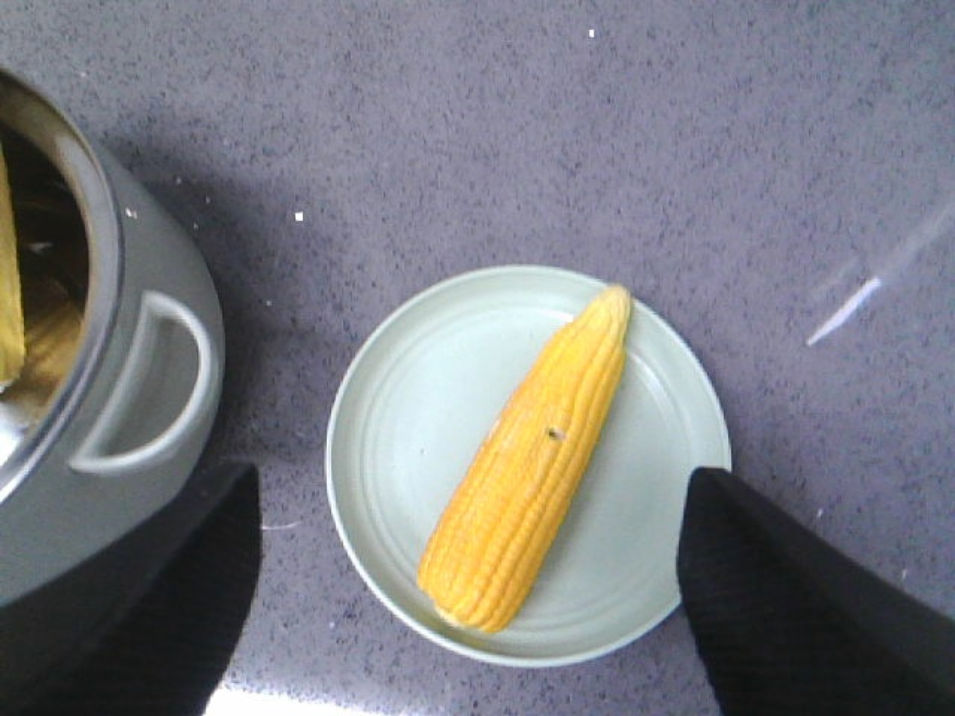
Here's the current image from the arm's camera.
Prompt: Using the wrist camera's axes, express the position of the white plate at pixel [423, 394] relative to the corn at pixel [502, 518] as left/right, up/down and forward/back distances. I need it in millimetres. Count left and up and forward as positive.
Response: (+39, +50, +62)

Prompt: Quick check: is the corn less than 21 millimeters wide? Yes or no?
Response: no

